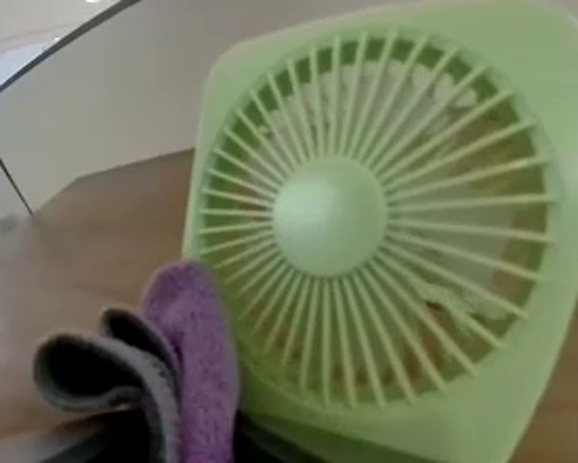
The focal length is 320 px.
[request] Which is further into the scene, the spot at pixel (396, 262) or the spot at pixel (15, 3)?
[reply] The spot at pixel (15, 3)
[request] Estimate how far the spot at pixel (299, 285) lies from the spot at pixel (316, 116) in the physical scene.
[reply] 0.051 meters
[request] From where this photo was taken, how far away is the spot at pixel (299, 285)?
[reply] 0.096 meters
